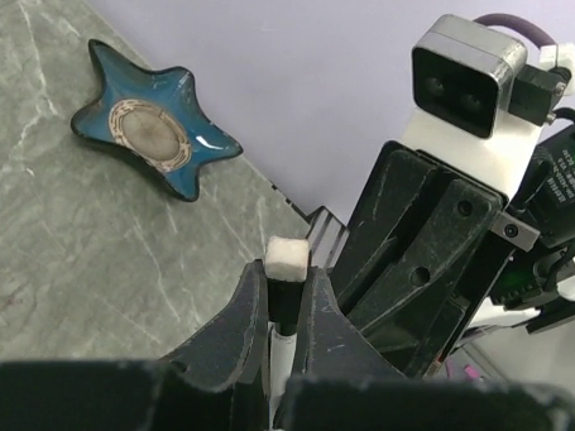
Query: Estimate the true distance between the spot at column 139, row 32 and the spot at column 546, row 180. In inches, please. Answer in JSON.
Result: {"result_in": 24.4}
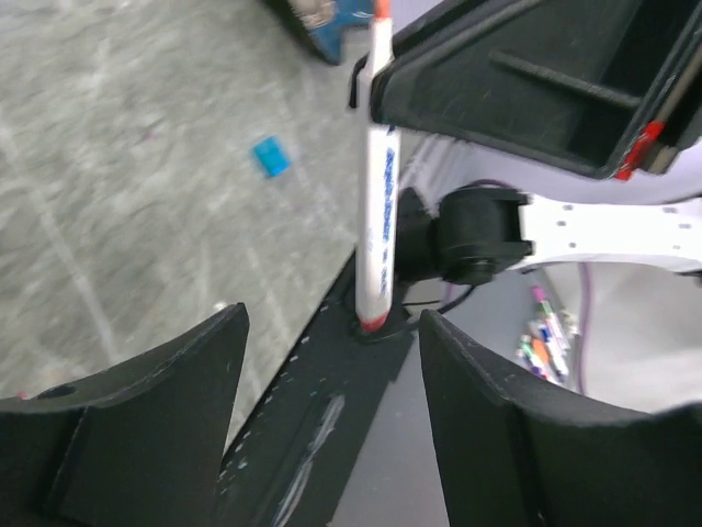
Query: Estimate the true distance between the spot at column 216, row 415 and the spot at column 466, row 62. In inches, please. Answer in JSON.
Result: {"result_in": 4.6}
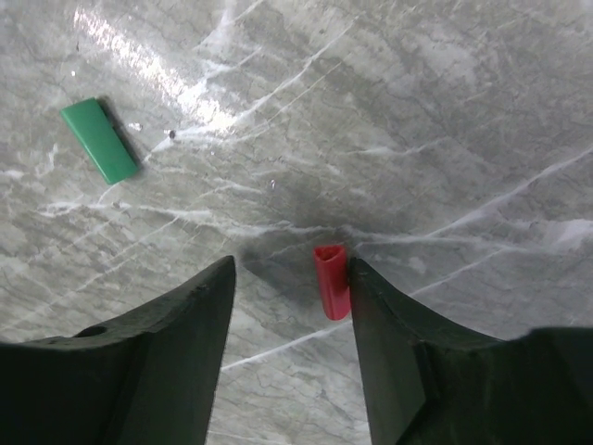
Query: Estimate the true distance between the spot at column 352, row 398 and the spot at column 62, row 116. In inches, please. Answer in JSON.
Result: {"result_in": 7.1}
